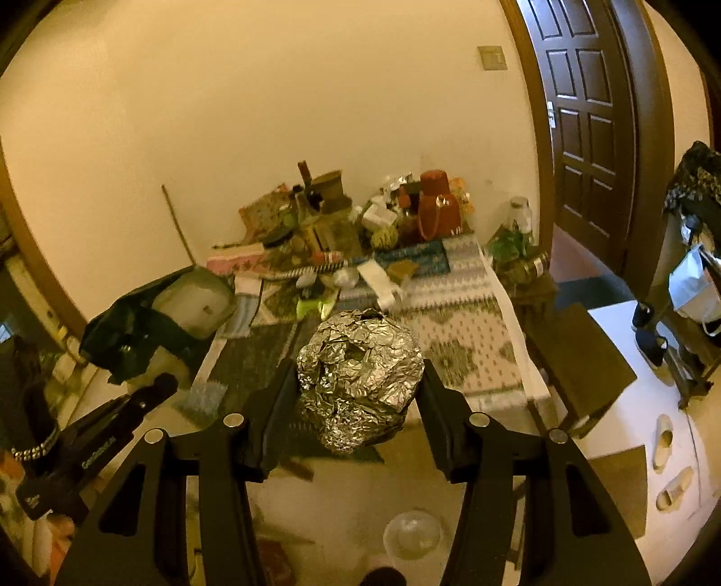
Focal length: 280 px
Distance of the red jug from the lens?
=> Somewhere near 0.557 m.
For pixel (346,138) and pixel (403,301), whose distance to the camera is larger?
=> Probably pixel (346,138).
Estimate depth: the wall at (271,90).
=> About 0.666 m from the camera.
